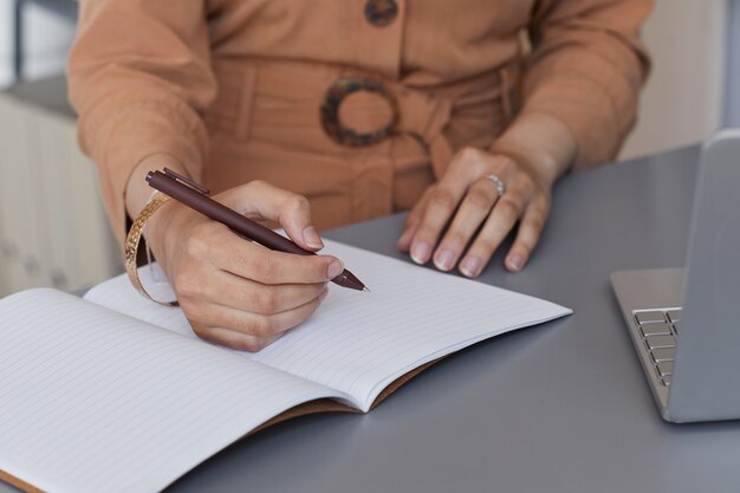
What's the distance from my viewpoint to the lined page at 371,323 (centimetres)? 91.7
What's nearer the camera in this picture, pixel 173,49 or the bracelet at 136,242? bracelet at 136,242
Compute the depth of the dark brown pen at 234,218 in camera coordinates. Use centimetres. 91.7
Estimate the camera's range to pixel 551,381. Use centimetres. 87.6
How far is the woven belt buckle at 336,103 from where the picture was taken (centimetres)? 123.4
